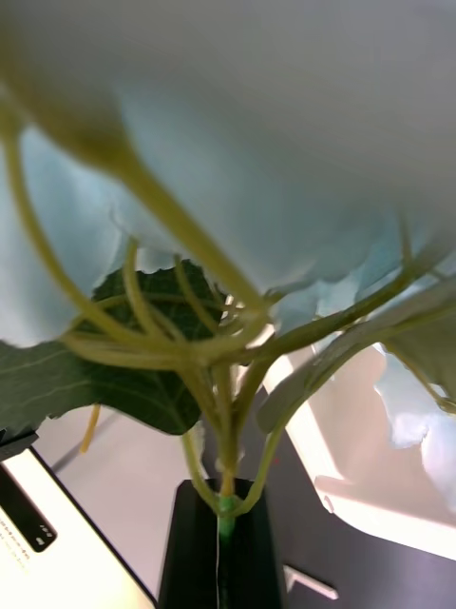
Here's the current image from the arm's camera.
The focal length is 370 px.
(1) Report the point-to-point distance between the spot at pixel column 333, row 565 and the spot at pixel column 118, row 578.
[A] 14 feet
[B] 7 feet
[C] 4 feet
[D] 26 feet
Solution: C
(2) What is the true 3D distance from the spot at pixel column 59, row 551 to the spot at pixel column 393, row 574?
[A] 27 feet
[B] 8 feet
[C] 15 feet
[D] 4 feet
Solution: D
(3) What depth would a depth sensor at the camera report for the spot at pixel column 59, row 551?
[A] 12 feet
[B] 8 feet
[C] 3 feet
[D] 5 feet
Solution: C
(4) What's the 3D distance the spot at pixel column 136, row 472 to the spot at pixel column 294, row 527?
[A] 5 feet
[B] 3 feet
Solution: B
